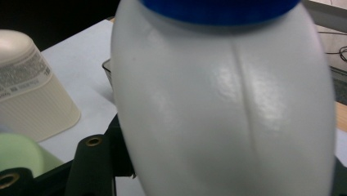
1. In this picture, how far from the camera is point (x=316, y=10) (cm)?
125.4 cm
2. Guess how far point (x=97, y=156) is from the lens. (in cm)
6.4 cm
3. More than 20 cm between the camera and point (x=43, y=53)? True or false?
true
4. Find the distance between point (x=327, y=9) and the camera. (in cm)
121.7 cm
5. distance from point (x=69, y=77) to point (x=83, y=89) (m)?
0.059 m
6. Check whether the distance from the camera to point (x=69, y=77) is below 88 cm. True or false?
true
